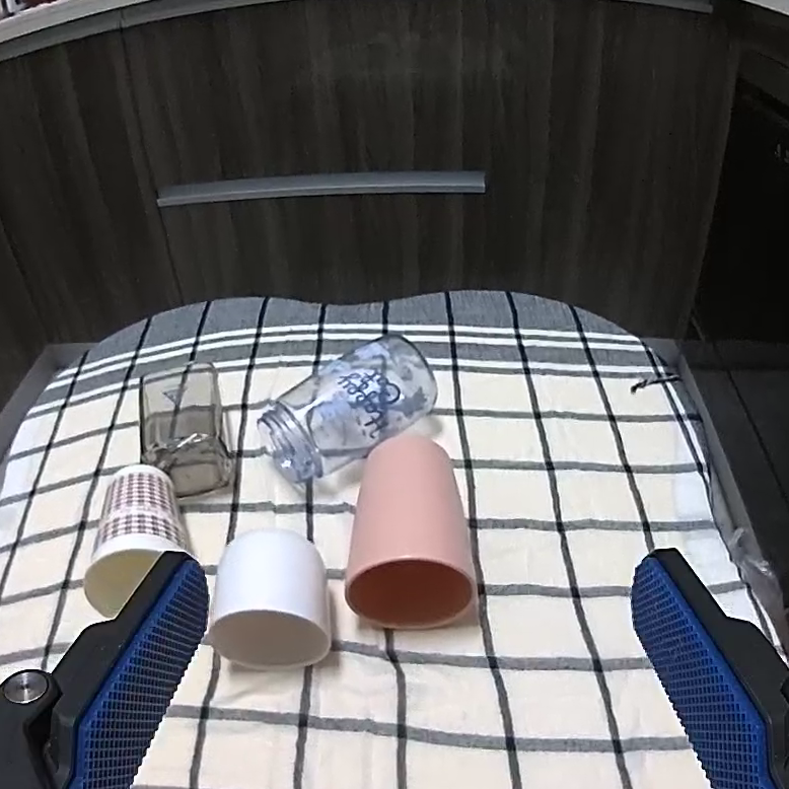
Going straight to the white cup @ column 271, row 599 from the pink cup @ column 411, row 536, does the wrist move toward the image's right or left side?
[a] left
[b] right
a
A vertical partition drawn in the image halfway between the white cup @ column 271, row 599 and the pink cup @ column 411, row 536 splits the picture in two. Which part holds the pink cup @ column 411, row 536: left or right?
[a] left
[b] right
b
